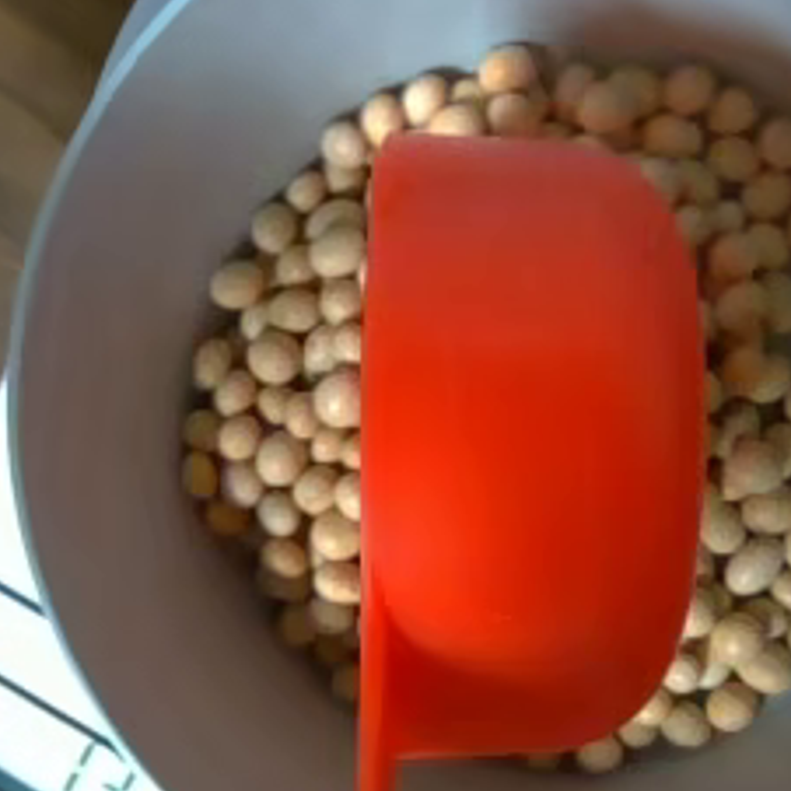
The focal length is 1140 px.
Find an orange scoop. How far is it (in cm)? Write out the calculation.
Position in the image: (537, 334)
Edge pixels: (360, 533), (696, 536)
Span in pixels = sqrt((696 - 360)^2 + (536 - 533)^2) = 336 px
True span: about 2.9 cm
Depth = focal length * true span / span in pixels = 1140 * 2.9 / 336 = 9.8 cm
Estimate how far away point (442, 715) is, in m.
0.10
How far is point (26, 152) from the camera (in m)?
0.21
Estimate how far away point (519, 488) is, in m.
0.09
